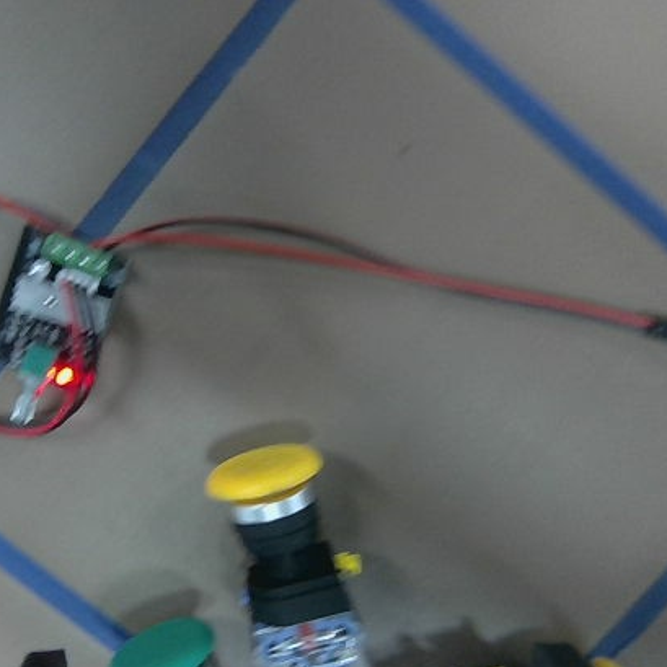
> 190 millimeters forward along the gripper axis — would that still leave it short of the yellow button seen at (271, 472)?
No
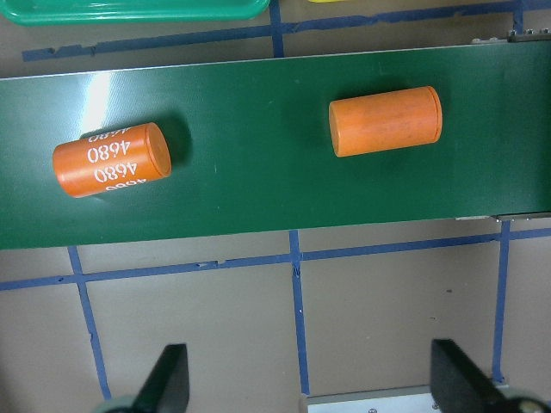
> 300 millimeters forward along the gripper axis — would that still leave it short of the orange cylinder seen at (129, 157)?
No
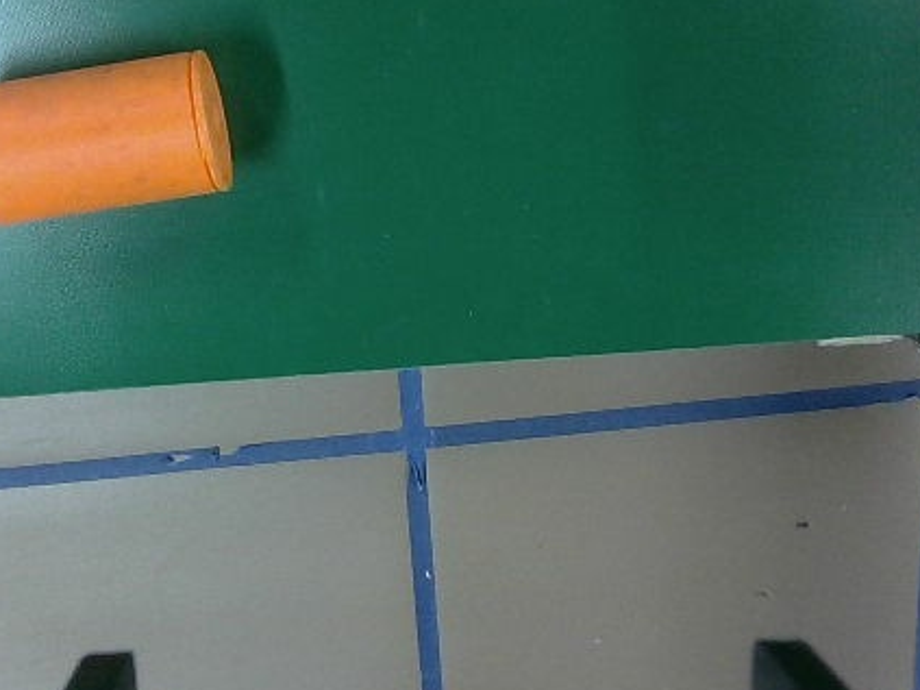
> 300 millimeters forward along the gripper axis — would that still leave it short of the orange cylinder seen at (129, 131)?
No
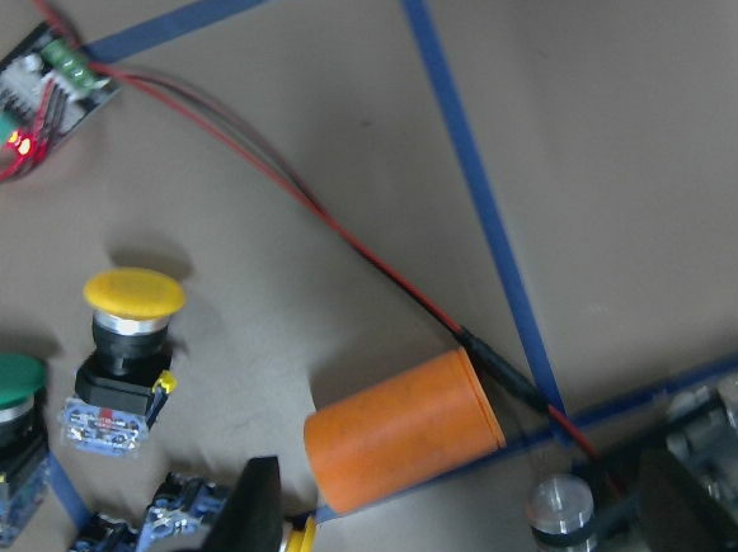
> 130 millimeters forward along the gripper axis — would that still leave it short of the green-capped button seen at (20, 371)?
No
